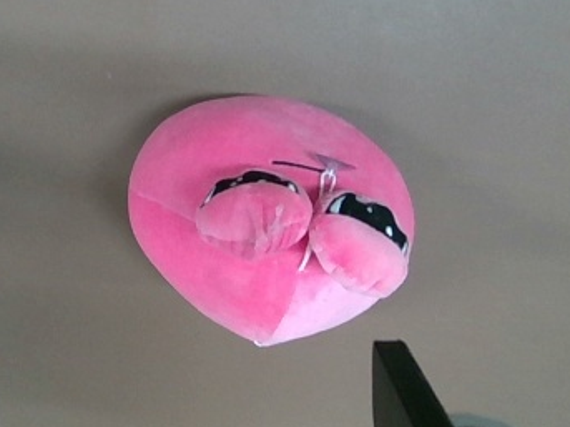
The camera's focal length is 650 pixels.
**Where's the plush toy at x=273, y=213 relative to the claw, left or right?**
Right

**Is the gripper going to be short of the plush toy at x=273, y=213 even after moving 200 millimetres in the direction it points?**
No

